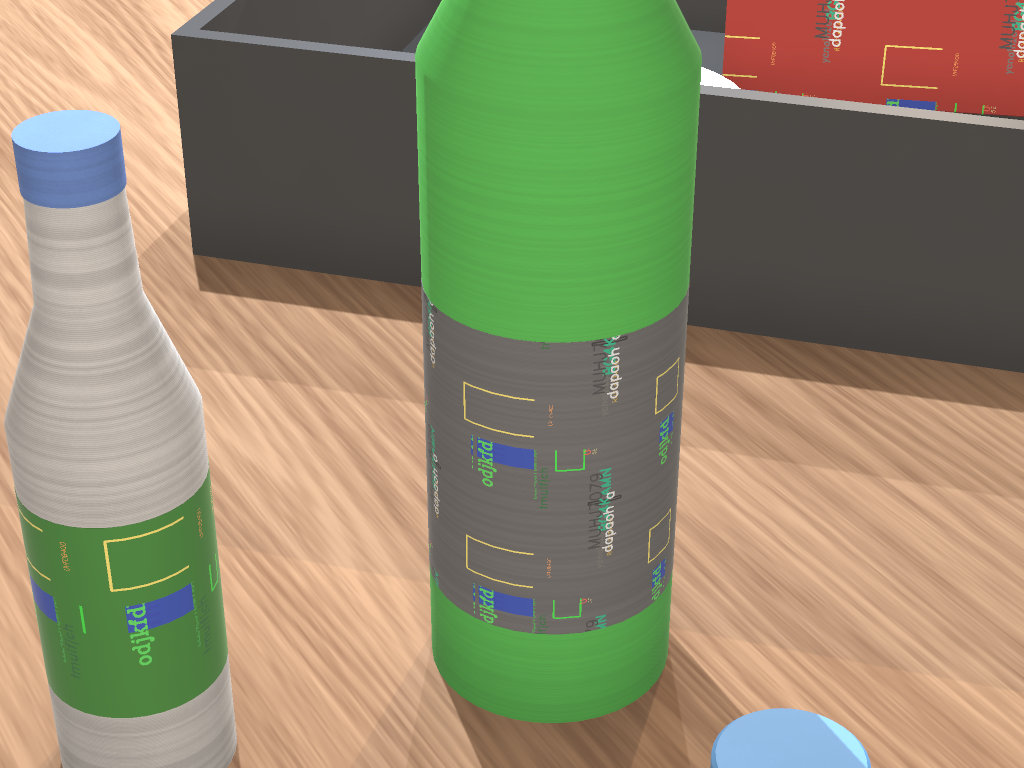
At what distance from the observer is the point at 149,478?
548mm

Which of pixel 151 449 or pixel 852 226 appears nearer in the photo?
pixel 151 449

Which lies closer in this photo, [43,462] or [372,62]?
[43,462]

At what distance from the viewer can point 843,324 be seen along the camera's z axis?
86.6 centimetres

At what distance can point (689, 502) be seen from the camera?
2.502 ft

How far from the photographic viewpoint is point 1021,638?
27.04 inches

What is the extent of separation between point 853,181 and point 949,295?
0.071 metres

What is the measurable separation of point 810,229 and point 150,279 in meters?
0.333

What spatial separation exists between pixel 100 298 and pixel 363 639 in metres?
0.208

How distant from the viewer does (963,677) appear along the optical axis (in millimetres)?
668

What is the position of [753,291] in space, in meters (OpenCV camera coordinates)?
(0.115, -0.044, 0.871)

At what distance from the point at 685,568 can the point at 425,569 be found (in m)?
0.103

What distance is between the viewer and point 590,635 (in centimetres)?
62.9

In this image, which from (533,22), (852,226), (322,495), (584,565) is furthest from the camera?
(852,226)

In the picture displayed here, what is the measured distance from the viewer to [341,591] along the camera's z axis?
0.711 metres

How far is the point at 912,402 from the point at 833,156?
11.7cm

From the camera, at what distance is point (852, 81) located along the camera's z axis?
1.107 m

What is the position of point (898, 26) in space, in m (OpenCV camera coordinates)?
(0.229, -0.212, 1.085)

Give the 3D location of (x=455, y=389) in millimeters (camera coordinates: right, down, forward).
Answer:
(-18, 2, 591)

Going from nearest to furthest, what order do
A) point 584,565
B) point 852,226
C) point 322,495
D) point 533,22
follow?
1. point 533,22
2. point 584,565
3. point 322,495
4. point 852,226

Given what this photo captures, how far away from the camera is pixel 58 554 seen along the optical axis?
0.559 metres

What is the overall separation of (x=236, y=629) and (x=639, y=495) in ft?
0.581
